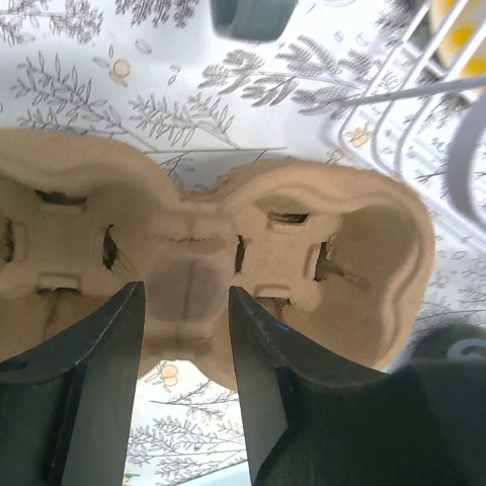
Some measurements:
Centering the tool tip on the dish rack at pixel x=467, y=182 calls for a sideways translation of 3.0 in to the right.
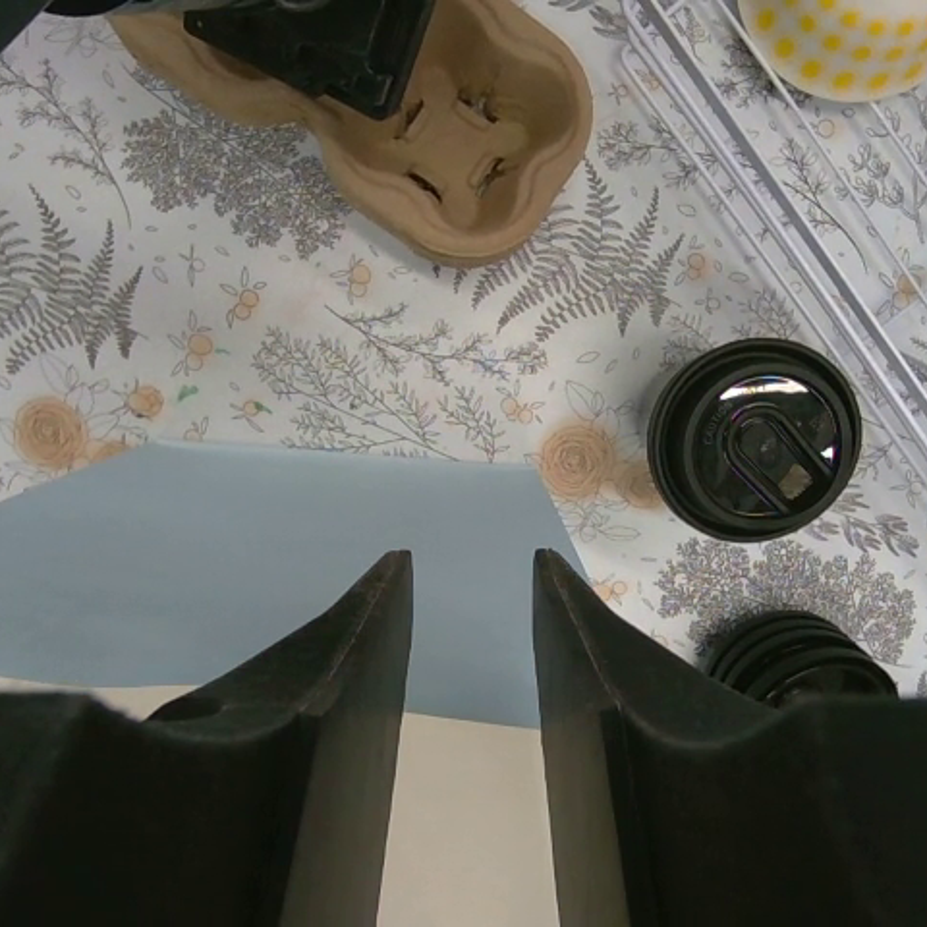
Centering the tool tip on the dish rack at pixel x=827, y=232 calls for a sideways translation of 7.3 in to the right.
